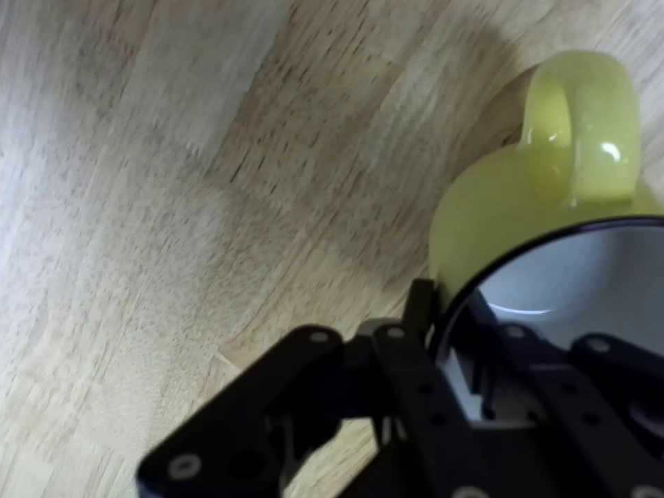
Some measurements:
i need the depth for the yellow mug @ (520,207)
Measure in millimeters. 137 millimeters
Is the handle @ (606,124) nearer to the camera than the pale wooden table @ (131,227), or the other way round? The handle
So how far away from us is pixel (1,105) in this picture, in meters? 0.257 meters
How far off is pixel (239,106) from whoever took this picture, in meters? 0.227 meters
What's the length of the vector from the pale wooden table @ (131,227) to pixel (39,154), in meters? 0.058 meters
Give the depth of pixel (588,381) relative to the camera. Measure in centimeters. 9.8 centimeters
